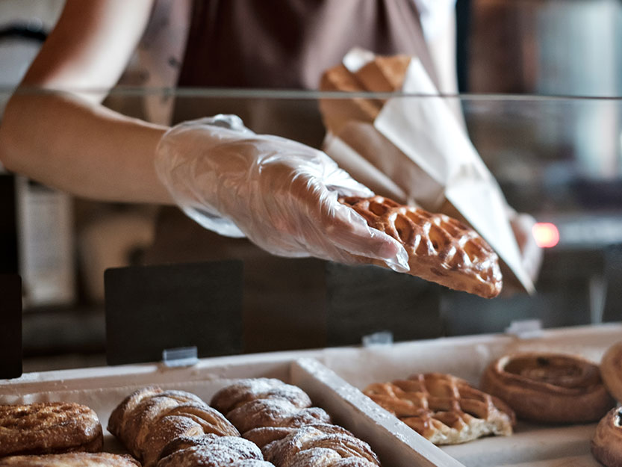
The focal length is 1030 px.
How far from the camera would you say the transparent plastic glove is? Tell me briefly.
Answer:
Looks like 72.2 centimeters.
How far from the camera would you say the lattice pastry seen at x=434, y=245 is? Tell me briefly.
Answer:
Looks like 72.2 centimeters.
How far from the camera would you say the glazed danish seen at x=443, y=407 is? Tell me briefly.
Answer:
Looks like 81.0 centimeters.
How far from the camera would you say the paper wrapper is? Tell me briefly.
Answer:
Looks like 84.4 centimeters.
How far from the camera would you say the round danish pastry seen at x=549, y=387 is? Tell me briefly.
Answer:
Looks like 82.0 centimeters.
